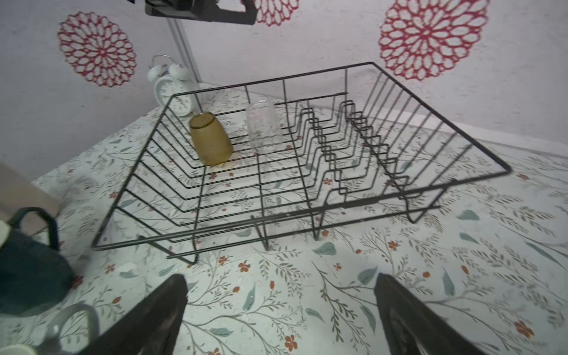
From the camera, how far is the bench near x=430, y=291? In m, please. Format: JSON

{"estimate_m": 0.247}

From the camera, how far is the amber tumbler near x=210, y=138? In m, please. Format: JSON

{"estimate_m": 0.376}

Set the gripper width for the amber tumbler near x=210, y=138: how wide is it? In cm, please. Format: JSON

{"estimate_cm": 6.6}

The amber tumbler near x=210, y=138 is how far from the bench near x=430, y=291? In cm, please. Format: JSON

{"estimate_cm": 39.8}

